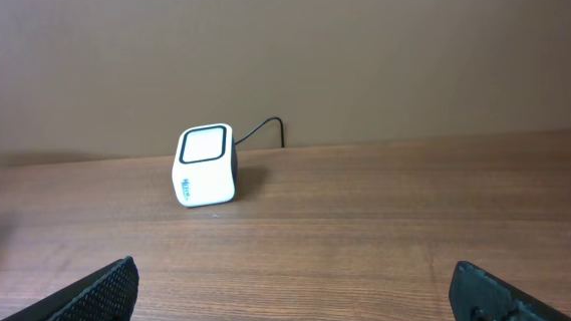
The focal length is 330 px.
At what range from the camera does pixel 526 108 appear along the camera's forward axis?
53.2 centimetres

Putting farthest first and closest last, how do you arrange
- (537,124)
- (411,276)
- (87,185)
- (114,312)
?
(87,185) → (537,124) → (411,276) → (114,312)

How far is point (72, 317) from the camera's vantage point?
0.229 ft

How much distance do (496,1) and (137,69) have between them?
0.616 metres

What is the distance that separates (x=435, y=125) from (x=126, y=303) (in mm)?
584

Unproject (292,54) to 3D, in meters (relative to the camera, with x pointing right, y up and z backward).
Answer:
(0.013, 0.182, -0.557)

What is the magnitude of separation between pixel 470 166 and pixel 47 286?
0.581 metres

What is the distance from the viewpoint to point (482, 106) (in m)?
0.543

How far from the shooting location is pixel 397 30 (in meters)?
0.508

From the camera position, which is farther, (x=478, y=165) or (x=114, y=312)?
(x=478, y=165)

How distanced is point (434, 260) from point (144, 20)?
1.922 ft

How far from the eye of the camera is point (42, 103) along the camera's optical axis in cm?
70.0

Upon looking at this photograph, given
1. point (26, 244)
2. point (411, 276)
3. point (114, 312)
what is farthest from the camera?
point (26, 244)

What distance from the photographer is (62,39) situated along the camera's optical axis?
619mm

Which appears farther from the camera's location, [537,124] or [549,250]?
[537,124]

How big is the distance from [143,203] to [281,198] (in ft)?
0.756

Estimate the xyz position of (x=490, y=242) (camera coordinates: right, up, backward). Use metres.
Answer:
(0.219, -0.087, -0.340)

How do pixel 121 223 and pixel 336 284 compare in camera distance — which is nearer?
pixel 336 284

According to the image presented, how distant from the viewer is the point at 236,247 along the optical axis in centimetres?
39.9

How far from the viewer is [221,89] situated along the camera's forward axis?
2.009 feet

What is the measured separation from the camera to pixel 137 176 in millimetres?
634

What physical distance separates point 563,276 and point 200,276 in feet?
1.170

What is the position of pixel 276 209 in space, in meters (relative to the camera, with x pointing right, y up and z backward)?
(-0.012, -0.068, -0.458)
